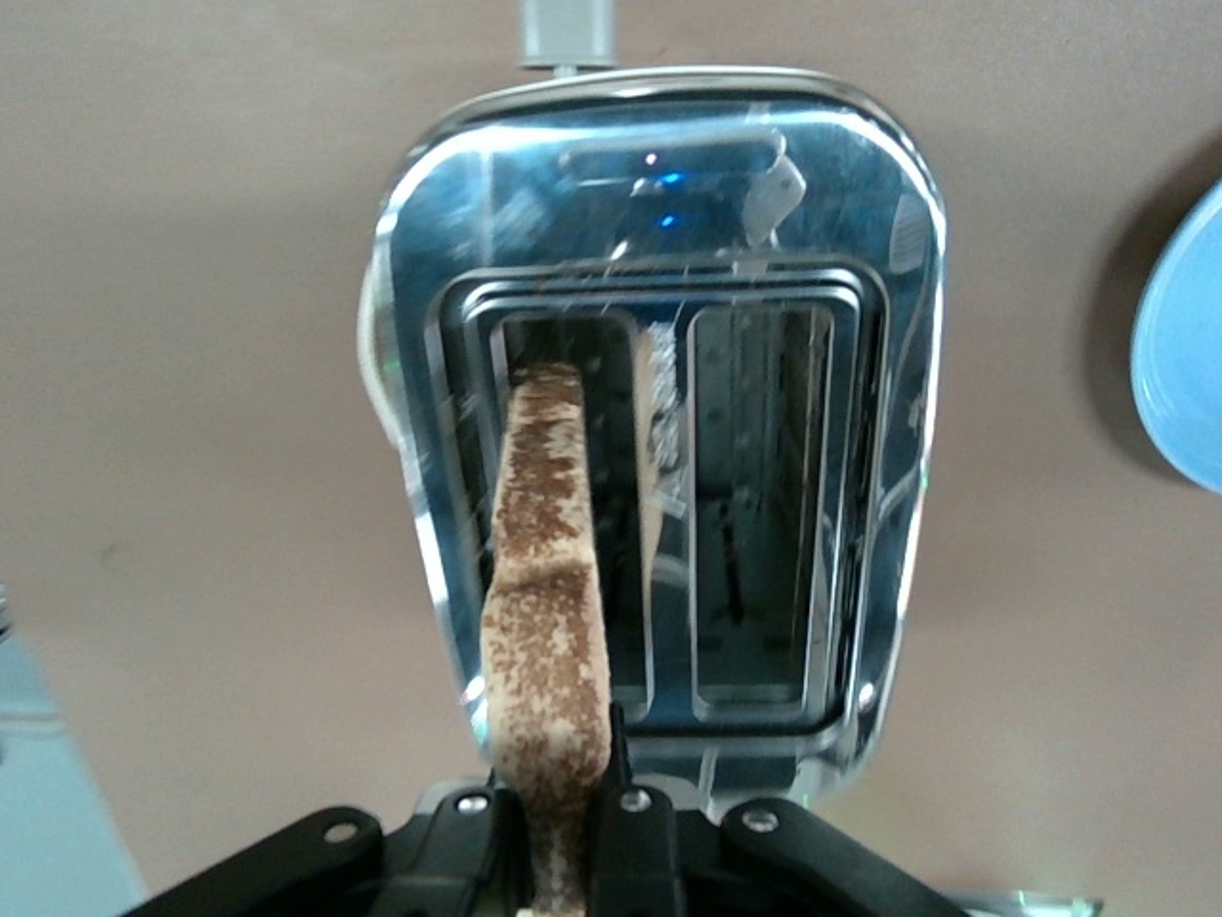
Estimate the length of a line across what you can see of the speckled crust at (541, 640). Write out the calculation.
Physical size ≈ 2.1 cm
Endpoints: (482, 646), (606, 635)
Size in the image = √((606 - 482)² + (646 - 635)²) = 124 px
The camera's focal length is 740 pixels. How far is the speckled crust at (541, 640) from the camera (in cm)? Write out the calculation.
Distance = focal length · physical size / size in the image = 740 · 2.1 / 124 = 12.5 cm
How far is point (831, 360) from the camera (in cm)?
19.7
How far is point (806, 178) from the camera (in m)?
0.175
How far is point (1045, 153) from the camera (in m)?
0.332
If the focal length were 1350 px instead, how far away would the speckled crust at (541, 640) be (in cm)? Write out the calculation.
Distance = focal length · physical size / size in the image = 1350 · 2.1 / 124 = 22.9 cm
